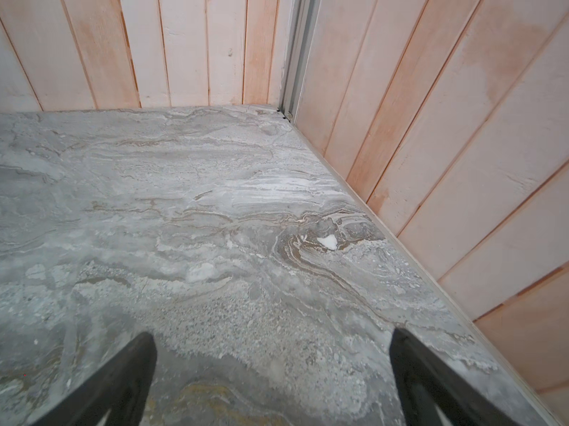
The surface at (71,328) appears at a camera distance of 16 cm.
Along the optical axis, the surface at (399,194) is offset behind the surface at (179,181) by 7 cm.
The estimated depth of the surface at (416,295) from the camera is 23 cm.
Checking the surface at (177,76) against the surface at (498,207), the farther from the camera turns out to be the surface at (177,76).
